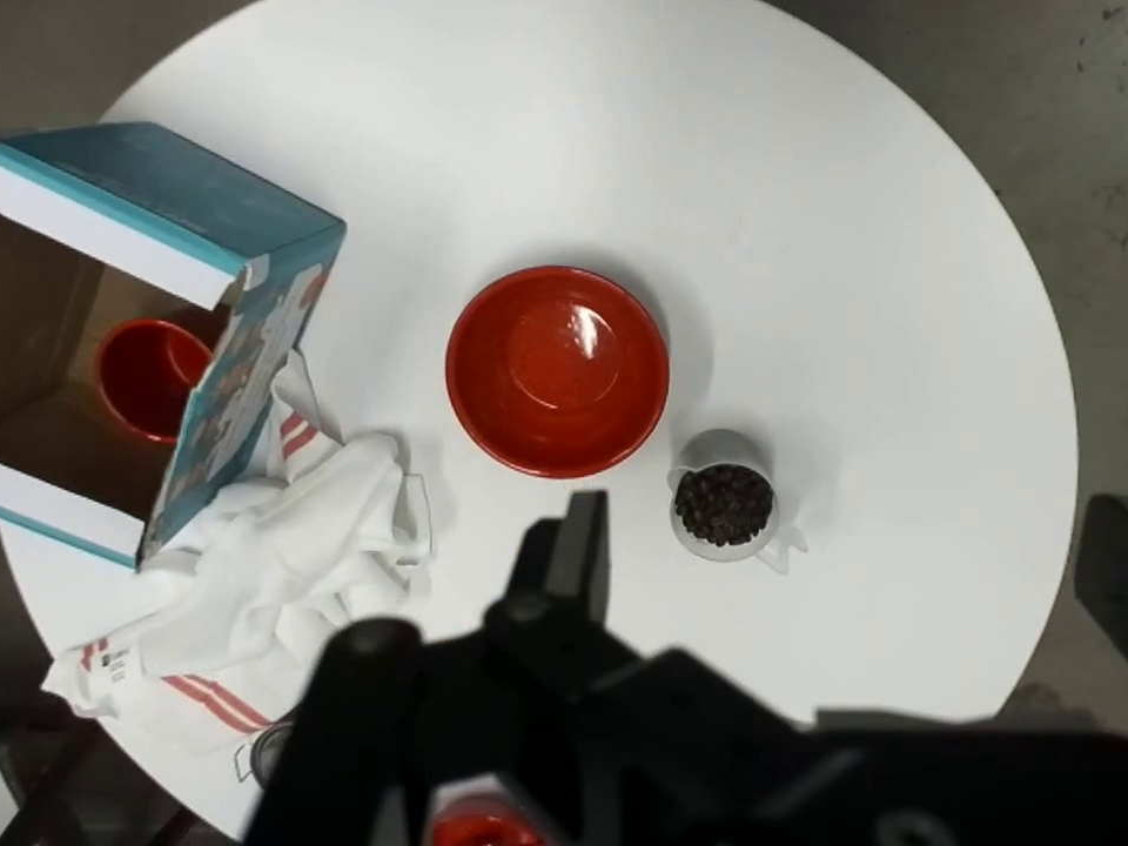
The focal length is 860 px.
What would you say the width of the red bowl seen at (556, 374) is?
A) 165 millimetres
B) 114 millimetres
A
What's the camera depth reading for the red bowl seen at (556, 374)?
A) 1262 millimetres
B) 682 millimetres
B
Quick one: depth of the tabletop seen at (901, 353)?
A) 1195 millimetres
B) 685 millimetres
B
